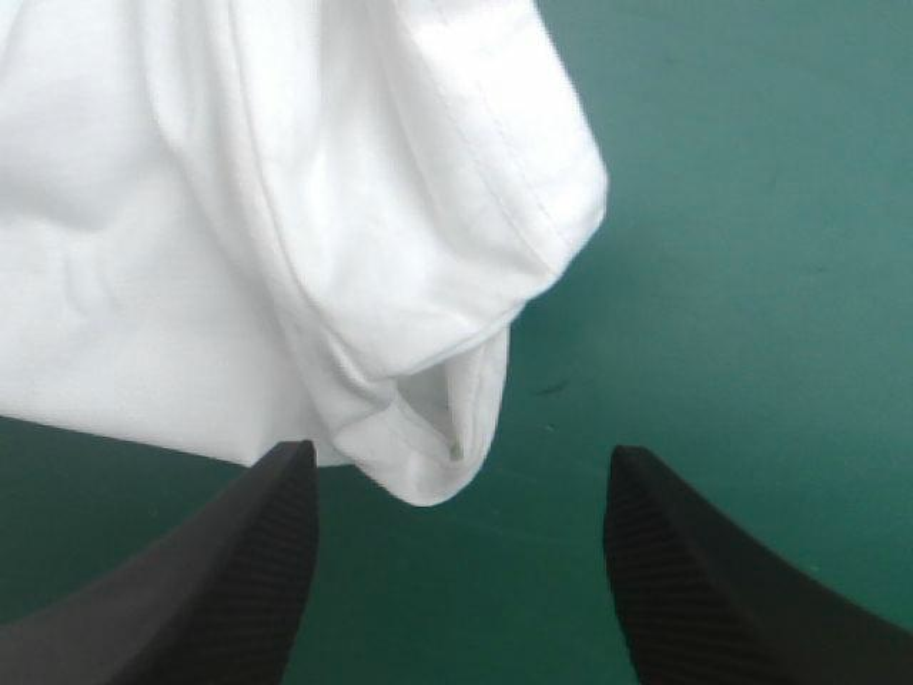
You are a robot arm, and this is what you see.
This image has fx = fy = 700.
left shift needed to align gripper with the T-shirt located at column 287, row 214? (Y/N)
Y

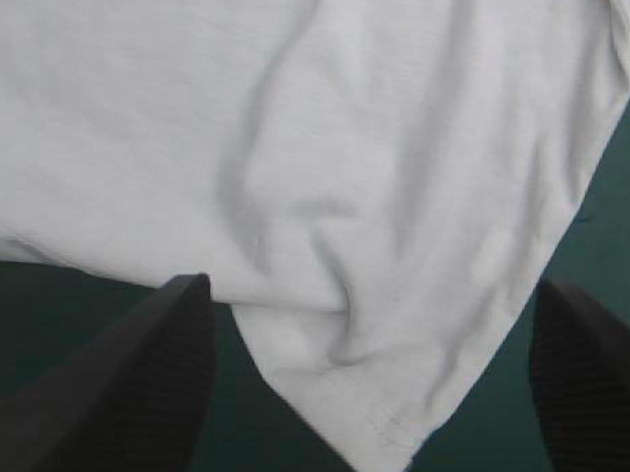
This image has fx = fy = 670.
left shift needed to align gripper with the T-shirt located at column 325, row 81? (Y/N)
Y

